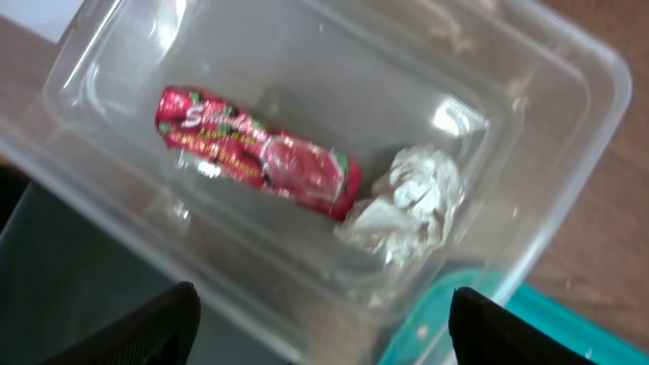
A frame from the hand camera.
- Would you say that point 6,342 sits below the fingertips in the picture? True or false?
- true
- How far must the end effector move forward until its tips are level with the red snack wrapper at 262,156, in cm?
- approximately 12.9 cm
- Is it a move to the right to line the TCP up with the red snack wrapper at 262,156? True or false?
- false
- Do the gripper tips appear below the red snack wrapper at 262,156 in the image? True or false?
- true
